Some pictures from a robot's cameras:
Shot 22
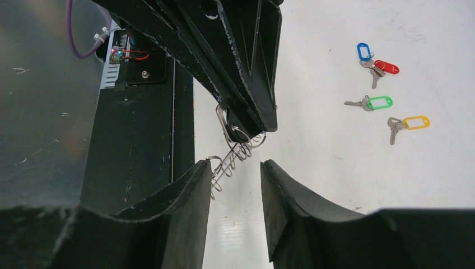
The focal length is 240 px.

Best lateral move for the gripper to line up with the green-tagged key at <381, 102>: right.
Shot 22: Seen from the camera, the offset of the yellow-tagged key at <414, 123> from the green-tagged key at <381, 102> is 50 mm to the right, 38 mm down and 14 mm back.
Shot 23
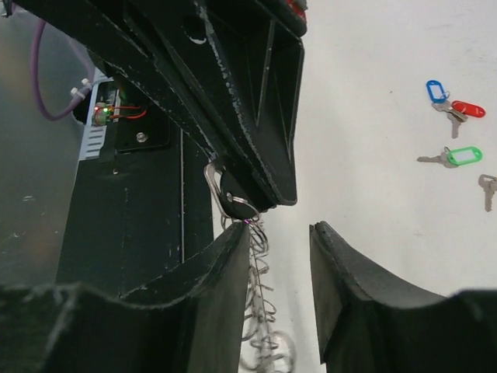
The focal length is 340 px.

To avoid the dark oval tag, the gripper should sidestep right.
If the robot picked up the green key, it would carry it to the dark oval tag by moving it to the left in the frame.
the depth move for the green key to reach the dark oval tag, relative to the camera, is closer
